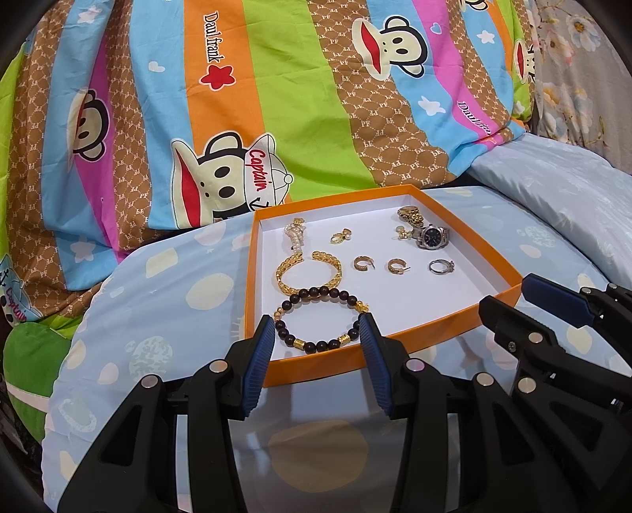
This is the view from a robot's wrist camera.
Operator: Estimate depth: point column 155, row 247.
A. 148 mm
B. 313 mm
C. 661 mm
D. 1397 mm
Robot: B
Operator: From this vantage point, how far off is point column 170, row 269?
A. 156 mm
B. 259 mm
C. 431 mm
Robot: B
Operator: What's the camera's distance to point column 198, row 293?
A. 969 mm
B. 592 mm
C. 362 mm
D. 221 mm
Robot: D
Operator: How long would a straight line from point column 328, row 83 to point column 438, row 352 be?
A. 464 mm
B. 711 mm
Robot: A
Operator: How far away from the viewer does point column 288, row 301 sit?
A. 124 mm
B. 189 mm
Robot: B
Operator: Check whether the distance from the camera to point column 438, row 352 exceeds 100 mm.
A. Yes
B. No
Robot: A
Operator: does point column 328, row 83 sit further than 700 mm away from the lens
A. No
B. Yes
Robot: A
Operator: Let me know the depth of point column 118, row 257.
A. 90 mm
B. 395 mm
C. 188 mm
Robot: B
